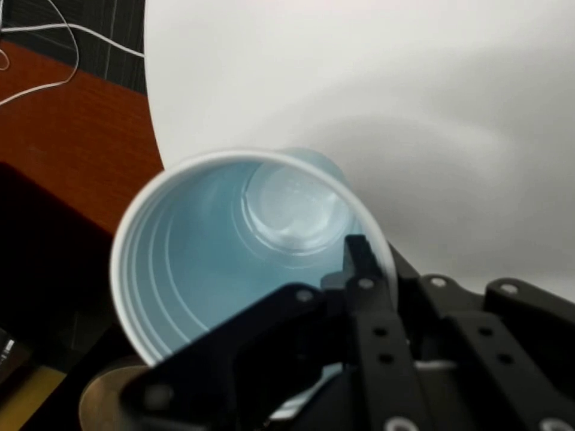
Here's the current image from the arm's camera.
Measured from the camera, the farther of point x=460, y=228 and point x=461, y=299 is point x=460, y=228.
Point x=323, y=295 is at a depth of 0.120 m.
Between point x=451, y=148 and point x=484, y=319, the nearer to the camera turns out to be point x=484, y=319.
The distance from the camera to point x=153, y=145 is 1.177 m.
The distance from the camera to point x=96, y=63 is 1.121 m.
